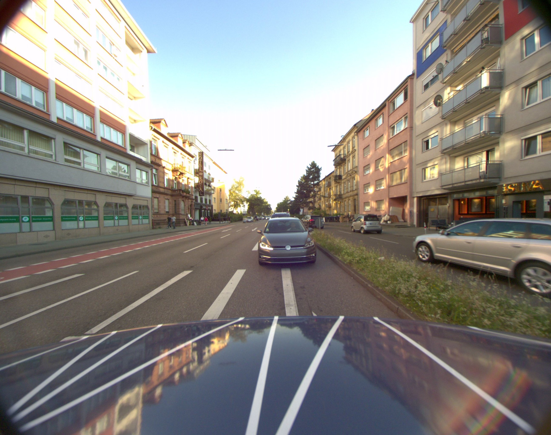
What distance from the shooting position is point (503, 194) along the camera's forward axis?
11970 millimetres

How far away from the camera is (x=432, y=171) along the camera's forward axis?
1793 centimetres

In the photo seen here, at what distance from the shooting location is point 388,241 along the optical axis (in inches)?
481

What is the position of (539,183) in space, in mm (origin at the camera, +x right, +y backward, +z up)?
(13961, -10285, 1924)

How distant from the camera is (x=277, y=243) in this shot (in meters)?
5.62

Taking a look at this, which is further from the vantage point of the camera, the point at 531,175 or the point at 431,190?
the point at 431,190

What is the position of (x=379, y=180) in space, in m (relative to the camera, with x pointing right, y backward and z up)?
(14.27, -26.75, 5.38)

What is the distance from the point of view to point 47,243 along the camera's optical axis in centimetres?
1295

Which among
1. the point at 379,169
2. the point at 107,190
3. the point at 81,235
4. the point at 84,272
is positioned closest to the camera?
the point at 84,272

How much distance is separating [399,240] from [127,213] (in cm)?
2503

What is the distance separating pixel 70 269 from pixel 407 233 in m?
20.3

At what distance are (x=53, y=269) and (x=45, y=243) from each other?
925 centimetres

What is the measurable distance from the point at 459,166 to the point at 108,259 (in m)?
23.6

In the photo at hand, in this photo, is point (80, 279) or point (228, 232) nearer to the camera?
point (80, 279)

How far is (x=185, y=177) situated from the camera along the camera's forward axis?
33639 millimetres

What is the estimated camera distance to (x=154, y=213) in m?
25.0

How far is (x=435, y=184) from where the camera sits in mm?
17079

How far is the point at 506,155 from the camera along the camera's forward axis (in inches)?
465

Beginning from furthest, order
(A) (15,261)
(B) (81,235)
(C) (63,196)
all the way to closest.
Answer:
(B) (81,235)
(C) (63,196)
(A) (15,261)

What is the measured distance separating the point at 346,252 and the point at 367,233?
981cm

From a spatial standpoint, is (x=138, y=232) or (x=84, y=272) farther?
(x=138, y=232)

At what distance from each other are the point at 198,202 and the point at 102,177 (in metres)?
22.0

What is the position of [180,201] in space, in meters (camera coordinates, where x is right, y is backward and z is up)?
(-14.65, -29.40, 2.78)
